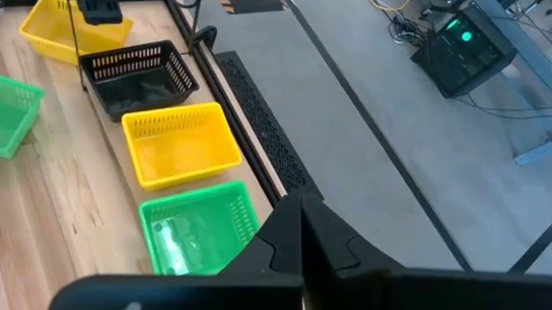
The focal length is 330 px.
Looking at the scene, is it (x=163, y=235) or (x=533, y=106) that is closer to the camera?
(x=163, y=235)

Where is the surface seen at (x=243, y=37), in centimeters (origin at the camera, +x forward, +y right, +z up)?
(205.2, -20.9, 74.1)

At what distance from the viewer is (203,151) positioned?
0.54 metres

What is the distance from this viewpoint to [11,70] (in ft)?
1.74

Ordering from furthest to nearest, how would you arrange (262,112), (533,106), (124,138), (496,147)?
(533,106) > (496,147) > (262,112) > (124,138)

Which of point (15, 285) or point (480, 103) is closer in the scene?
point (15, 285)

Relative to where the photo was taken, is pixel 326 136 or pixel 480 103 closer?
pixel 326 136

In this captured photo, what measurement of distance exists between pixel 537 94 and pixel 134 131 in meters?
3.58

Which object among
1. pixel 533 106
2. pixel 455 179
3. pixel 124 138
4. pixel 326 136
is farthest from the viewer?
pixel 533 106

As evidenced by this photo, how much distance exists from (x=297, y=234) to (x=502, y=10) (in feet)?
10.04

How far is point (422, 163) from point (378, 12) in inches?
58.21

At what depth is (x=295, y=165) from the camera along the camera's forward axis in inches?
40.27

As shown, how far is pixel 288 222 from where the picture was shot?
8.0cm

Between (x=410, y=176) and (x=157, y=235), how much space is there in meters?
1.90

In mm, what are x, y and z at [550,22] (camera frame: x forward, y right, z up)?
(3354, 2760, 1334)

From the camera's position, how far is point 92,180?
0.51 m

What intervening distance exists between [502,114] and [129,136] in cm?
325.7

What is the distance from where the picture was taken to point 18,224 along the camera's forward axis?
0.44m

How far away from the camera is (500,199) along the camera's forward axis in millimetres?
2345

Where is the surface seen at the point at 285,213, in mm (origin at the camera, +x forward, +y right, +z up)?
(86, 2, -15)

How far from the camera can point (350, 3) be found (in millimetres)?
2759

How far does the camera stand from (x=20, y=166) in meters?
0.47

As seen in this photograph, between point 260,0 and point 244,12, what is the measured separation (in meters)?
0.22
